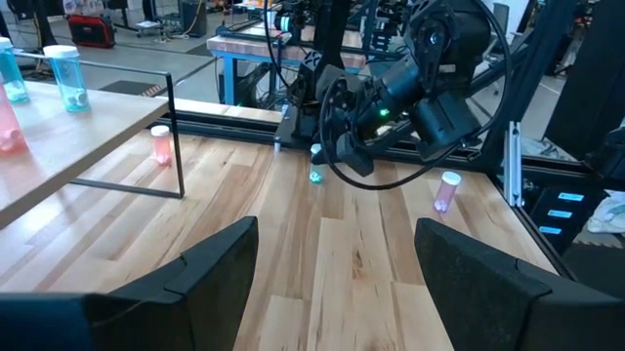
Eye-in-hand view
If the pink bottle at (452, 178) and the white cap at (57, 52) got mixed up and traded places, where would the pink bottle at (452, 178) sit relative to the white cap at (57, 52) afterward, right or left? -> Left
If the white cap at (57, 52) were moved to the other side of the pink bottle at (452, 178), which way would it travel in the picture, right or left? -> Right
Sorting the white cap at (57, 52) and the pink bottle at (452, 178) by pixel row counted from the top, smallest first, which ends up first in the list: the pink bottle at (452, 178) or the white cap at (57, 52)? -> The white cap
